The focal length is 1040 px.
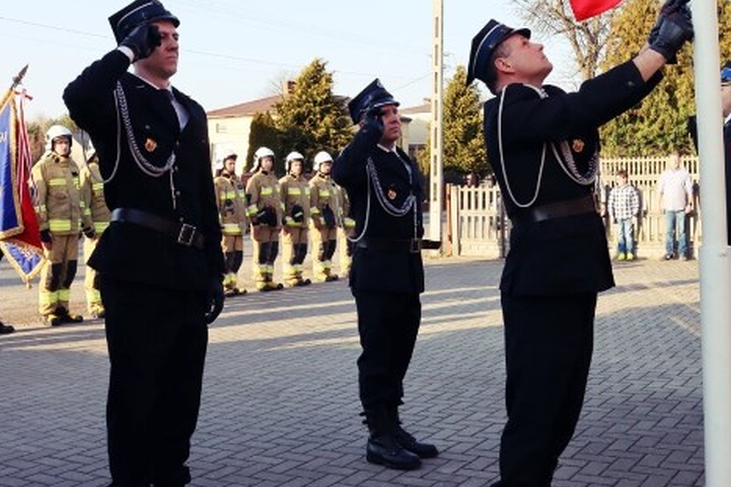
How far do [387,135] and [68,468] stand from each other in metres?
2.51

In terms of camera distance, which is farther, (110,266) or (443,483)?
(443,483)

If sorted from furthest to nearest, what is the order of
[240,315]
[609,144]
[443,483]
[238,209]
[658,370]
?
[609,144]
[238,209]
[240,315]
[658,370]
[443,483]

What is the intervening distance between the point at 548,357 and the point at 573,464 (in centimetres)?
170

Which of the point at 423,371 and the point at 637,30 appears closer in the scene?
the point at 423,371

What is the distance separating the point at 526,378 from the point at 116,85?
6.40ft

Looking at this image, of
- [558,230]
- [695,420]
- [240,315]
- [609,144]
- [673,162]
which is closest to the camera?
[558,230]

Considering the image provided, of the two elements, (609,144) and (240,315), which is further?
(609,144)

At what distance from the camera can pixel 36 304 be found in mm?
14913

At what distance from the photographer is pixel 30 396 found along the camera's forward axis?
25.7 feet

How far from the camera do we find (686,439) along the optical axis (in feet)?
19.2

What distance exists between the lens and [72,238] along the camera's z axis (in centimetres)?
1257

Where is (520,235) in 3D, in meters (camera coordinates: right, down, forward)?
(0.60, -0.03, 3.99)

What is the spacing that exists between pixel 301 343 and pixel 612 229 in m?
14.5

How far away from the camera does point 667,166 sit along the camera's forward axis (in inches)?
856

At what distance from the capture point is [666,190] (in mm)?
20729

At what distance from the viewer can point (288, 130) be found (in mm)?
45651

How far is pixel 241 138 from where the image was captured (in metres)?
77.5

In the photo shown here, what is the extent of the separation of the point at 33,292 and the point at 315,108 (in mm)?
30605

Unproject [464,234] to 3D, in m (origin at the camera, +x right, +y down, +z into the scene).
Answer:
(2.22, -0.21, 23.19)

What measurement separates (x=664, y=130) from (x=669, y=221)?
10793 mm

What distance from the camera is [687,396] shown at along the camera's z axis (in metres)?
7.10

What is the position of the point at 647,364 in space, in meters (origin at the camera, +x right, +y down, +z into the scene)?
(2.35, 1.00, 8.57)
